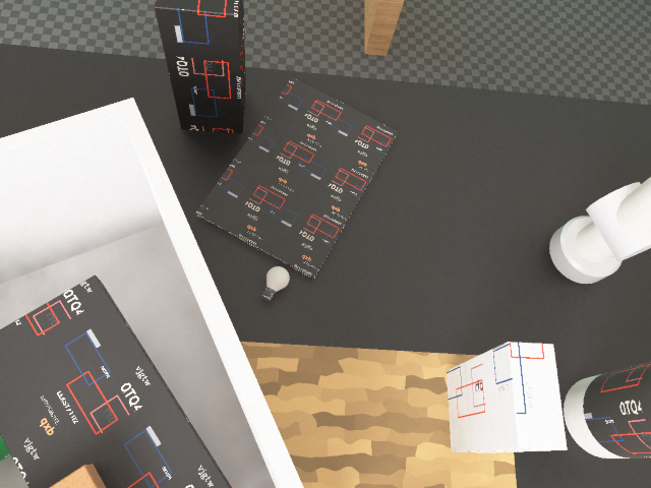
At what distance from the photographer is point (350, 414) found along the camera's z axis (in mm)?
594

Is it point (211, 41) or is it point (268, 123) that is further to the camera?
point (268, 123)

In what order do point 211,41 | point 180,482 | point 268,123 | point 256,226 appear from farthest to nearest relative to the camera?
1. point 268,123
2. point 256,226
3. point 211,41
4. point 180,482

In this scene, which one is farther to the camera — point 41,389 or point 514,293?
point 514,293

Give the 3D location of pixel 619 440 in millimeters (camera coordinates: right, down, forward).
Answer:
(287, 192, 539)

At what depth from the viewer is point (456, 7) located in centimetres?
171.2

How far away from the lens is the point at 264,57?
155.8 cm

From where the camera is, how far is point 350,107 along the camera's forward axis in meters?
0.727

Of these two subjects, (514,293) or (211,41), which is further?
(514,293)

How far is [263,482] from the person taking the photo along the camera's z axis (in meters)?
0.557

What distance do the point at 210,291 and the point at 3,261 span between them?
29.1cm

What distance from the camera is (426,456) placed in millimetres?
587

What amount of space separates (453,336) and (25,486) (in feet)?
1.529

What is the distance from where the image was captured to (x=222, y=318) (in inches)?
15.51

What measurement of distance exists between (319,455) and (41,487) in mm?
260

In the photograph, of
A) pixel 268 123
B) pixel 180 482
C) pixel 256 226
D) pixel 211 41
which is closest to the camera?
pixel 180 482

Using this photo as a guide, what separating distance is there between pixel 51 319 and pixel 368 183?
0.388m

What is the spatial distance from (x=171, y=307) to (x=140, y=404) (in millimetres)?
157

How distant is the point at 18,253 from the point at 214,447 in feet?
0.916

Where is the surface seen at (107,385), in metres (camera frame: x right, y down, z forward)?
(-0.185, 0.120, 0.470)

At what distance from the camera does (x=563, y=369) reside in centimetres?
64.1

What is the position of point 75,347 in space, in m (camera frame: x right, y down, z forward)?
(-0.215, 0.089, 0.477)

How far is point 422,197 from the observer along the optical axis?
2.303 ft
